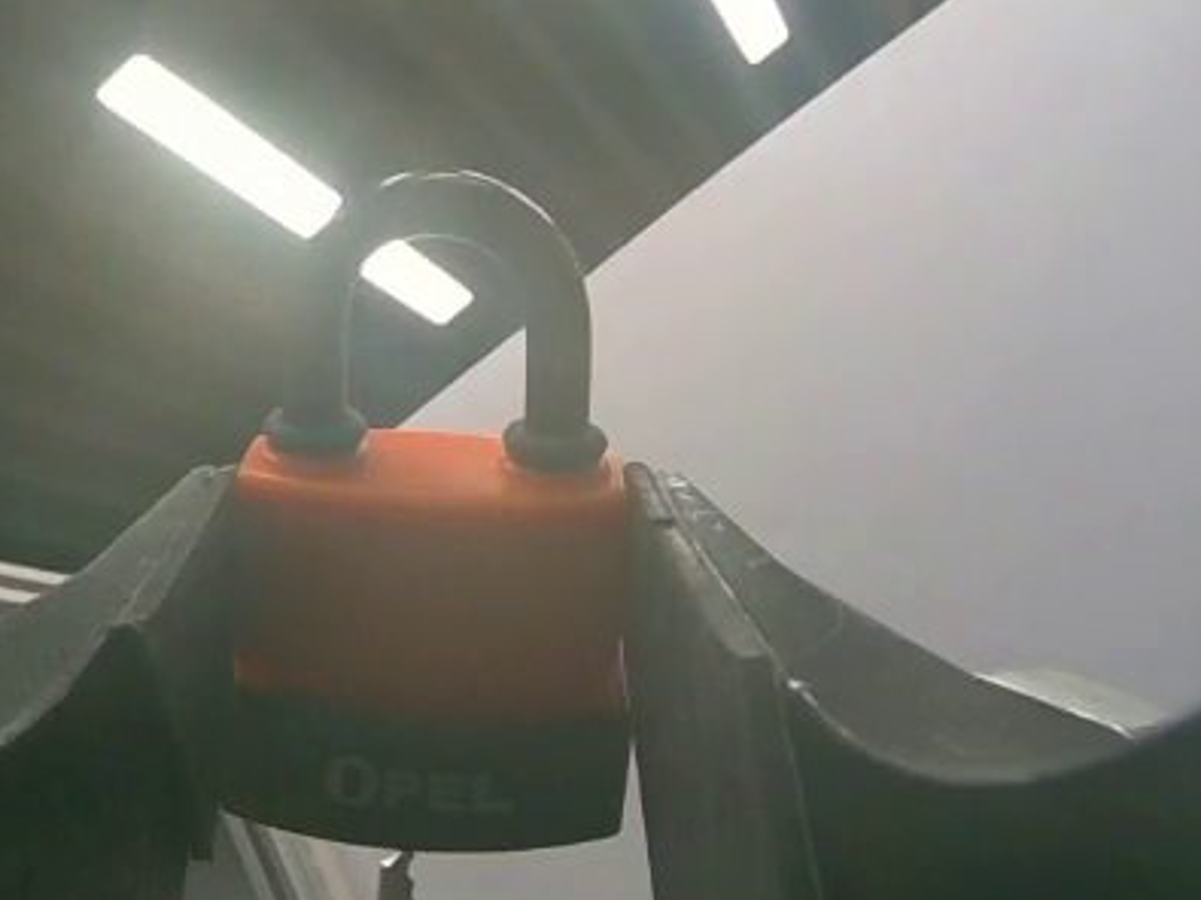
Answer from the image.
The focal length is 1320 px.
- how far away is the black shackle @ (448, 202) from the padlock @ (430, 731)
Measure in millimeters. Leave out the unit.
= 55
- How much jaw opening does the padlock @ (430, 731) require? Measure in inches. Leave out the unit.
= 1.5
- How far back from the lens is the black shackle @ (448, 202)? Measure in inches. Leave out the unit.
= 5.6
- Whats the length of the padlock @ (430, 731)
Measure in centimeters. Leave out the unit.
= 6.9
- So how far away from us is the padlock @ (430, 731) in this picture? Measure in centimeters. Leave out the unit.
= 12.8
